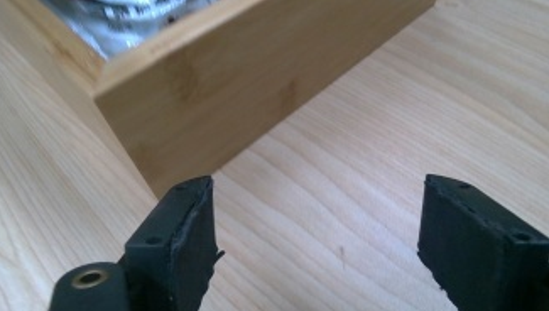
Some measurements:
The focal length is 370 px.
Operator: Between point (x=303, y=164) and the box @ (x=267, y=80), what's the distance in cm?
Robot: 4.5 centimeters
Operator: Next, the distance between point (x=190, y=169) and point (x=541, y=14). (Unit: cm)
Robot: 25.4 centimeters
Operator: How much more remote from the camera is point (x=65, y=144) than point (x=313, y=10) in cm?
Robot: 3.5 centimeters
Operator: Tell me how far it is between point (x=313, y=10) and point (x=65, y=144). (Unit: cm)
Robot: 14.8 centimeters
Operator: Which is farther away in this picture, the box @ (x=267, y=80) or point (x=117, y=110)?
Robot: The box @ (x=267, y=80)
